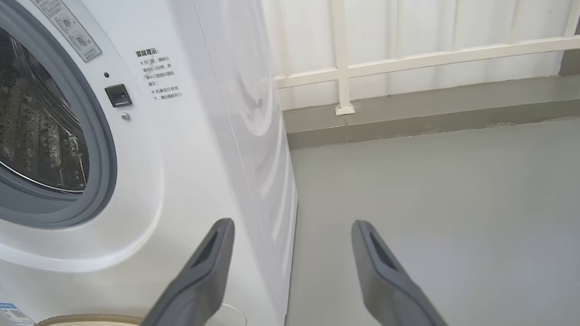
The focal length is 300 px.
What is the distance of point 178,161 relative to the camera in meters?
0.322

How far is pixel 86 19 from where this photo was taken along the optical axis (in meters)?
0.269

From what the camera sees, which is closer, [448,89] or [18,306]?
[18,306]

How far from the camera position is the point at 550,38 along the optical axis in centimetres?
99.2

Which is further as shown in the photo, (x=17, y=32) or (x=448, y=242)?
(x=448, y=242)

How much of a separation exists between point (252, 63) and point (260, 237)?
0.268m

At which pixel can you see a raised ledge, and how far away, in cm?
[471, 107], 102.8 cm

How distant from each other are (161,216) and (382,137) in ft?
2.912

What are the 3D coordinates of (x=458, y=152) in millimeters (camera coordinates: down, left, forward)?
(-33, -525, 936)

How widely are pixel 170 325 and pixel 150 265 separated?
1.374ft

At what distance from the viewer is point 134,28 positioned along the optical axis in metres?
0.256

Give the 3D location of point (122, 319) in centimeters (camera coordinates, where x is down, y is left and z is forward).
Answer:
(24.8, 26.6, 44.9)

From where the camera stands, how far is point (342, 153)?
106.3 centimetres

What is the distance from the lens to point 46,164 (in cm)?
54.8

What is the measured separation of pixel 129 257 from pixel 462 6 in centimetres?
116.2

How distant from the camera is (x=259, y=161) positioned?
1.520ft

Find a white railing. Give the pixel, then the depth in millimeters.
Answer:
(441, 57), 1029 millimeters

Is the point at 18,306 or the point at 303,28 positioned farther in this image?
the point at 303,28

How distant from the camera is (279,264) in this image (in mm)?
516
